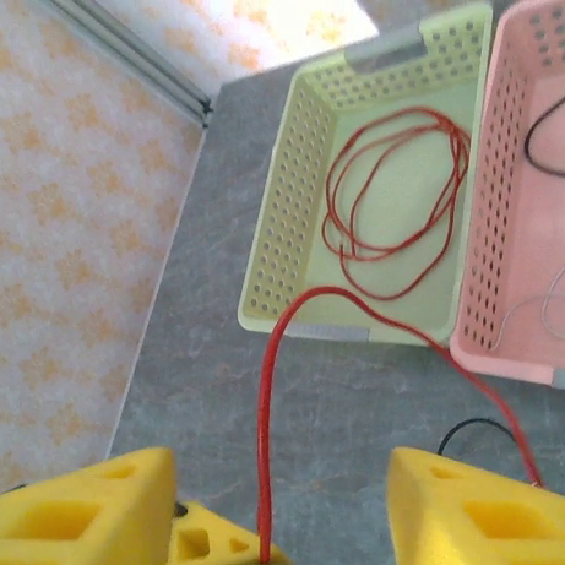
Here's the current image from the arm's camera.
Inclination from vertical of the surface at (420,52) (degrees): 5
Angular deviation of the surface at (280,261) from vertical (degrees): 4
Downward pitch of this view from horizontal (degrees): 47
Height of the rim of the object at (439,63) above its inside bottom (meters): 0.081
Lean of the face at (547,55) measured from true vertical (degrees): 7
